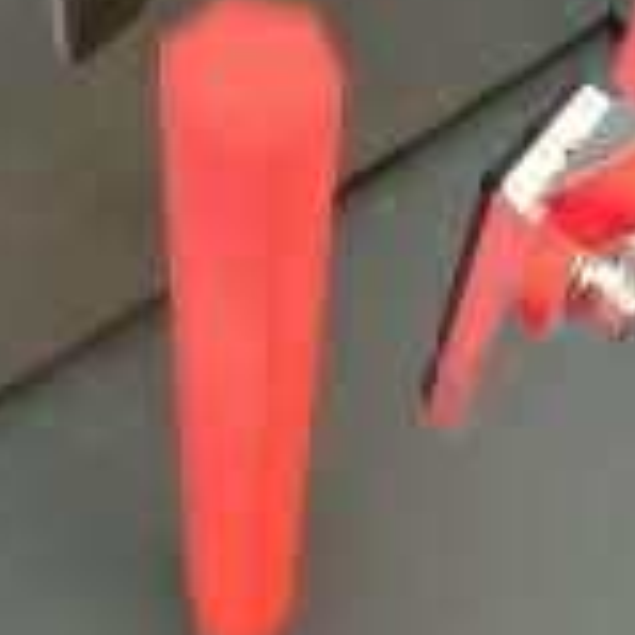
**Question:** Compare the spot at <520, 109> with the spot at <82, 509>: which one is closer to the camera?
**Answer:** The spot at <82, 509>.

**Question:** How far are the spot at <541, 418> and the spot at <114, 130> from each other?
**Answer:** About 171 mm.

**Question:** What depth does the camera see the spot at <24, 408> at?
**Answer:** About 287 mm from the camera.

